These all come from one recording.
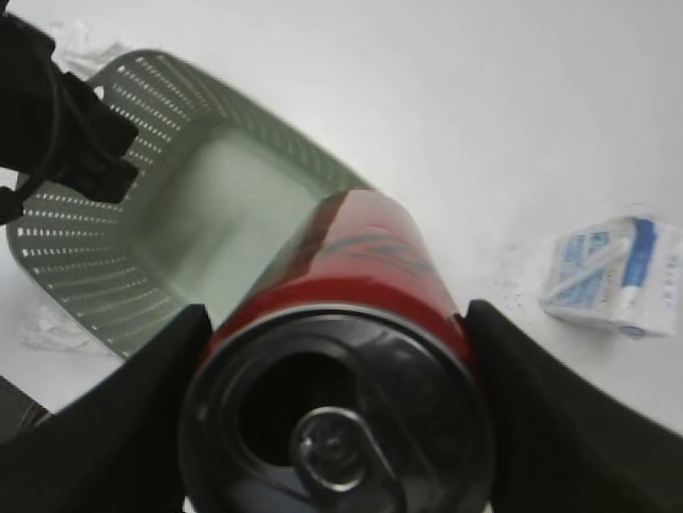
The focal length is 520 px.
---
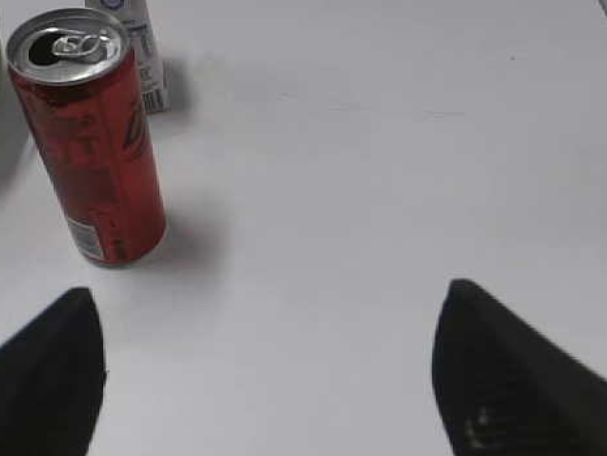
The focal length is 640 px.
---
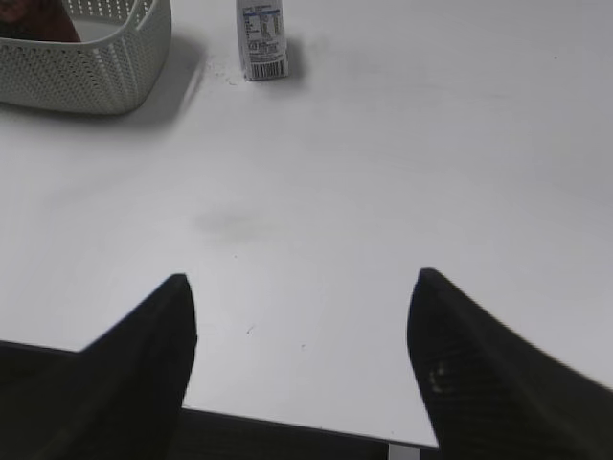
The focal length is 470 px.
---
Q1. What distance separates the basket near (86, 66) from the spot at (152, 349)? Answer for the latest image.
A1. 0.333 meters

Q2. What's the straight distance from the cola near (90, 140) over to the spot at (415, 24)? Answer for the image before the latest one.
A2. 0.331 meters

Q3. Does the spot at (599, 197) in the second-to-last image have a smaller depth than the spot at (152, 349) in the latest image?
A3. No

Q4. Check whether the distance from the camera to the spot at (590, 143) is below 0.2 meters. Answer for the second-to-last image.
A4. No

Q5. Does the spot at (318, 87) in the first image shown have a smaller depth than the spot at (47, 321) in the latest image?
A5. No

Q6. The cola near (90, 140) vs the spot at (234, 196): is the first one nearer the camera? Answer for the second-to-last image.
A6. Yes

